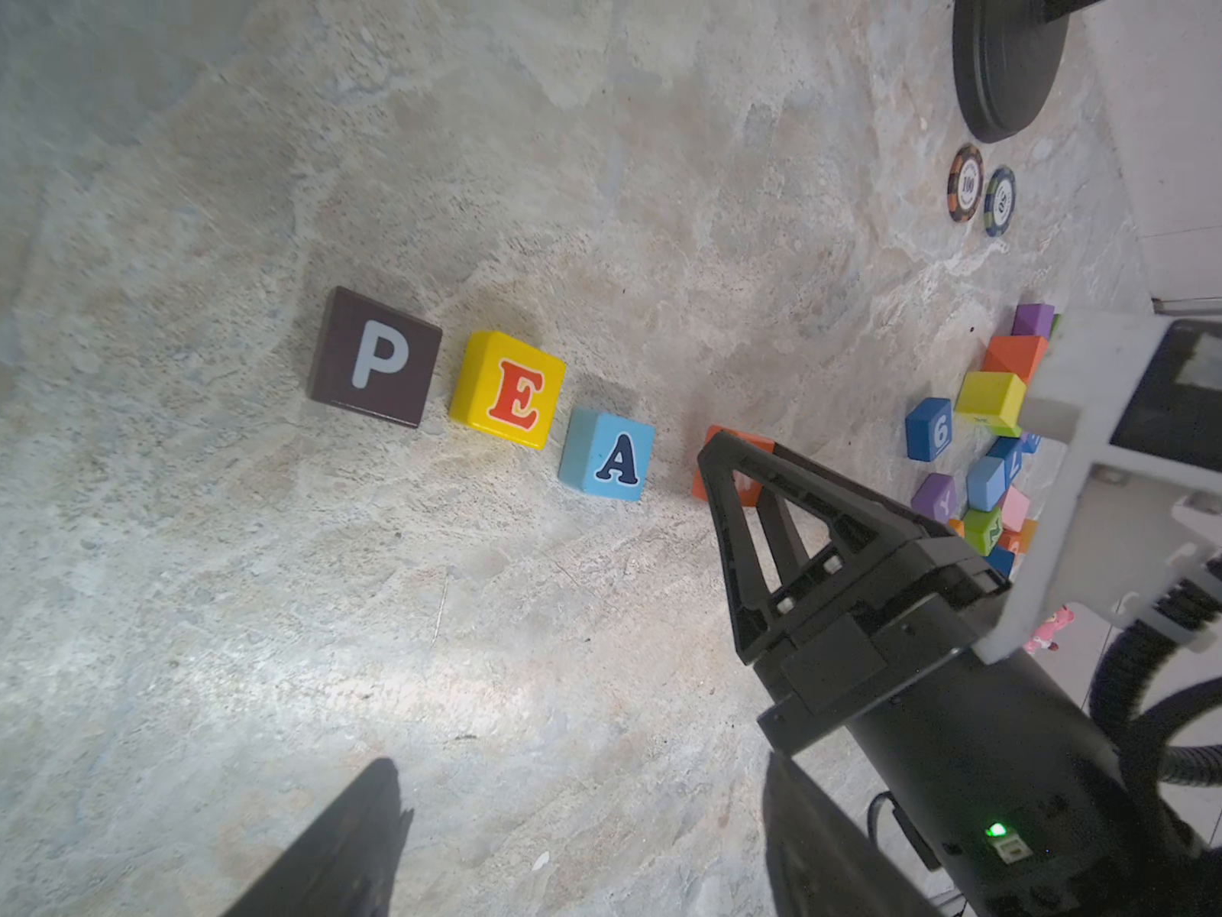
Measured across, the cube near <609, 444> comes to 3.3cm.
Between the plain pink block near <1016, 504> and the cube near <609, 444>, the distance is 44.1cm.
